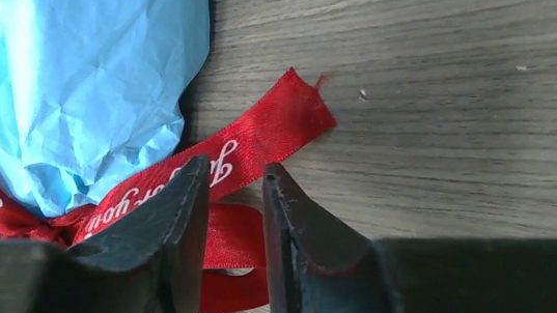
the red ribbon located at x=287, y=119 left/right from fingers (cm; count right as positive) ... 1.9
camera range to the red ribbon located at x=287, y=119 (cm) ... 15.7
